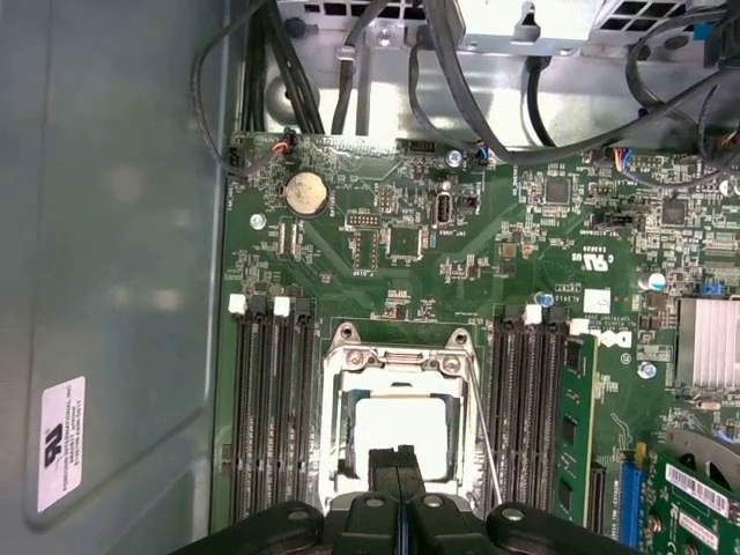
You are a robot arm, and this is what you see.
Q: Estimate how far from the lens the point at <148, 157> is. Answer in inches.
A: 6.1 inches or so.
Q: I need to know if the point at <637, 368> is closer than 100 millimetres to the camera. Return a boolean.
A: false
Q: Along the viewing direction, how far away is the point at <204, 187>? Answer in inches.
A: Roughly 8.1 inches from the viewpoint.
